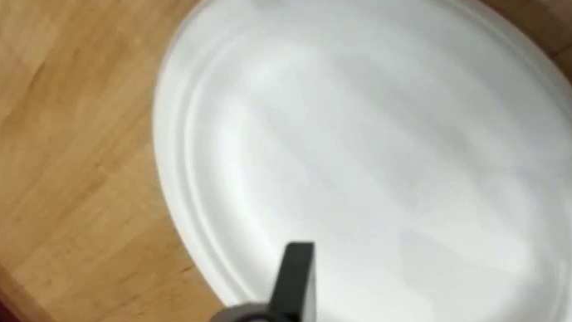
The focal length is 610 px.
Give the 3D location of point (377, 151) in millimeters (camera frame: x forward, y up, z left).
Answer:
(177, 3, -27)

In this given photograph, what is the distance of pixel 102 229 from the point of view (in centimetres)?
30.1

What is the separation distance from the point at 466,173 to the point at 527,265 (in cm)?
3.0

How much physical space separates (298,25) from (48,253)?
0.772ft

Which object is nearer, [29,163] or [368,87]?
[368,87]

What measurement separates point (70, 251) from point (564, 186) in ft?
0.860

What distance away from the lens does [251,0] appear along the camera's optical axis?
0.167m

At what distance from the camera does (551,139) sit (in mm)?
133

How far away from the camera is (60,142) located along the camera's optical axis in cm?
28.5

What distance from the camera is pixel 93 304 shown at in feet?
1.130

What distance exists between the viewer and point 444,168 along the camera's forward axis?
0.166 metres

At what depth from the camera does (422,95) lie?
0.521 feet

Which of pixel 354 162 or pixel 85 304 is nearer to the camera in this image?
pixel 354 162

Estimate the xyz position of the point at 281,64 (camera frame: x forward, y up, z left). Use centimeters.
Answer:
(18.1, 2.8, 0.1)

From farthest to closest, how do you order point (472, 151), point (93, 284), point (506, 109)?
point (93, 284) > point (472, 151) > point (506, 109)

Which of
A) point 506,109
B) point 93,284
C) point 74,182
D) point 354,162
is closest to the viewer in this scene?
point 506,109

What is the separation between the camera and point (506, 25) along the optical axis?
134 mm

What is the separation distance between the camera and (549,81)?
0.129 meters

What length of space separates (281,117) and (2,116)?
0.547 ft

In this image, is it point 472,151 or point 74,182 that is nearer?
point 472,151

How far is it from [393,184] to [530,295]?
50mm

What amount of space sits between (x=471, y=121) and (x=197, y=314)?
0.183 m

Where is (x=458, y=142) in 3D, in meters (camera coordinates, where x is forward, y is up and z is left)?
(0.160, 0.005, -0.046)
